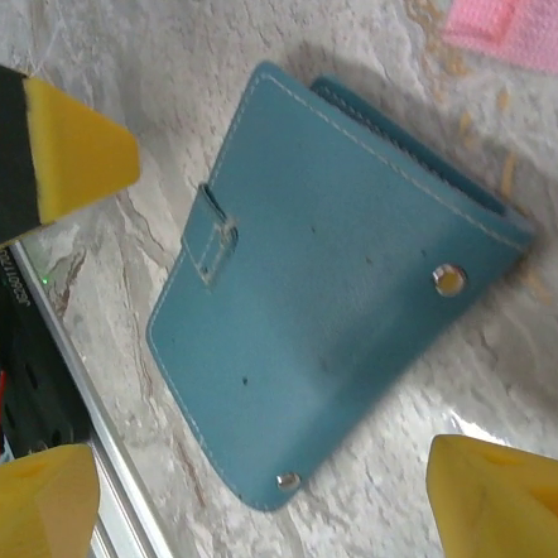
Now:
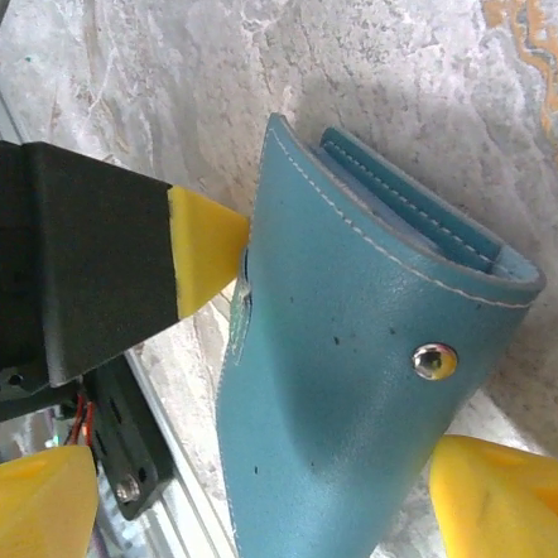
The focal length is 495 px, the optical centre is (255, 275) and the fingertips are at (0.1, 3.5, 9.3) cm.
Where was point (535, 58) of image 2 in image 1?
[419, 17]
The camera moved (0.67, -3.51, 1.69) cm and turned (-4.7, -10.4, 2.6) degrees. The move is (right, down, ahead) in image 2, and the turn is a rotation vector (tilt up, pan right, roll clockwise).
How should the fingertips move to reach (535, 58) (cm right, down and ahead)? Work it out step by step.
Match in image 1: (419, 17)
Lens distortion: small
Without the rotation = (419, 17) rotated by (4.7, 10.4, -2.6) degrees = (523, -72)
Shift in y = -72 - 58 = -130 px
Pixels from centre = -72 - 275 = -347 px
Depth = (focal length * move down - pixels from centre * move ahead) / shift = (495 * (-3.51) - (-347) * 1.69) / (-130) = (-1737.45 - (-586.43)) / (-130) = -1151.02 / (-130) = 8.9 cm
Right of the camera = (x - centre x) * depth / focal length = (535 - 255) * 8.9 / 495 = 5.0 cm
Down from the camera = (y - centre y) * depth / focal length = (58 - 275) * 8.9 / 495 = -3.9 cm
Offset = (right, down, depth) - fingertips = (5.0, -3.9, 8.9) - (0.1, 3.5, 9.3) = (4.9, -7.4, -0.4) cm
Between the fingers? no
